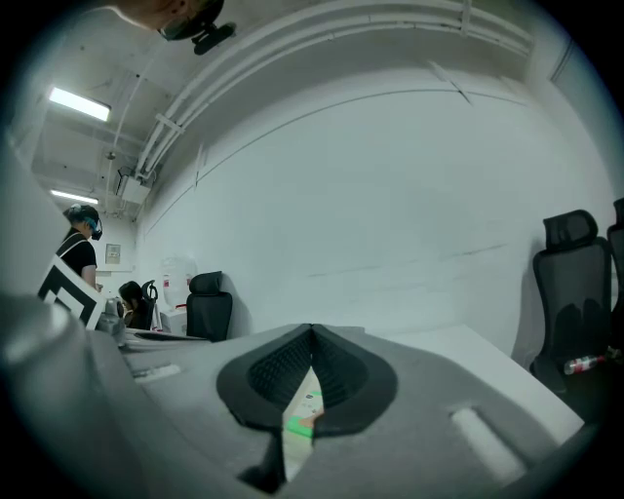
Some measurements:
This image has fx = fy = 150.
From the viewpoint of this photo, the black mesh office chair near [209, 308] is 829 mm away.
